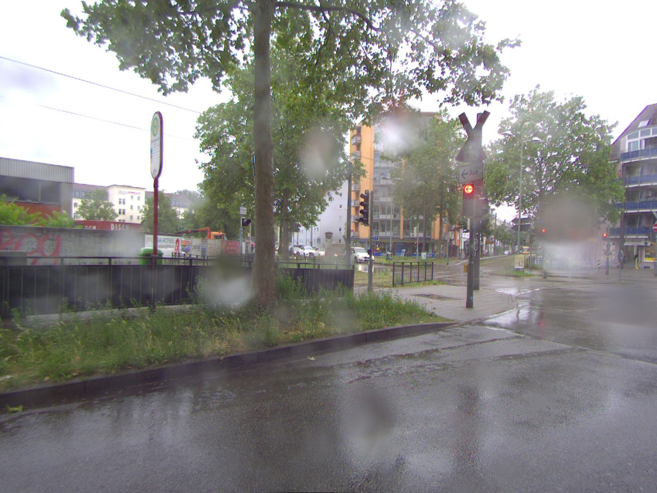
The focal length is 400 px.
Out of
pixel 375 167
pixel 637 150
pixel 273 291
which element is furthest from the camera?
pixel 375 167

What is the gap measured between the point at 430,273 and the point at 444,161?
31.9ft

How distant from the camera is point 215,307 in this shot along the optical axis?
6472mm

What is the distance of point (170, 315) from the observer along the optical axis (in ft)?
21.6

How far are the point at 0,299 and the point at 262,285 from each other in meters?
3.64

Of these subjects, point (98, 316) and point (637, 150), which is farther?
point (637, 150)

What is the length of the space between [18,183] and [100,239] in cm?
944

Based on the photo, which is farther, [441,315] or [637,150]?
[637,150]

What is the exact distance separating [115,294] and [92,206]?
53.4 meters

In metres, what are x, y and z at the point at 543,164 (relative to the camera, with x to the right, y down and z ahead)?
(19.69, -7.20, 37.92)

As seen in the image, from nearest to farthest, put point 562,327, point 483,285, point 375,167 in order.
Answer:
point 562,327 < point 483,285 < point 375,167

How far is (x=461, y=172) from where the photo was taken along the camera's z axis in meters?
11.0

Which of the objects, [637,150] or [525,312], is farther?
[637,150]

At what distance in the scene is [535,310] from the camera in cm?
3639

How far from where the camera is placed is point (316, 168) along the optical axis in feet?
96.5

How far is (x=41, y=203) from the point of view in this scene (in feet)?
64.1

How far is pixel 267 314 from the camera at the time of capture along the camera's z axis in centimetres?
676

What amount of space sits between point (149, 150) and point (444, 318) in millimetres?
6474

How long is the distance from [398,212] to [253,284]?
6200 centimetres

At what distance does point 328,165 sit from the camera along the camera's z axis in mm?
32451

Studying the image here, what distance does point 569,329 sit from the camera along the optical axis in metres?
7.77

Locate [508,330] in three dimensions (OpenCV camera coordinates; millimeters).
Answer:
(3310, 1488, 7581)

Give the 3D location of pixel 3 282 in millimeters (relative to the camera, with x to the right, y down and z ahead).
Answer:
(-4715, 501, 5694)
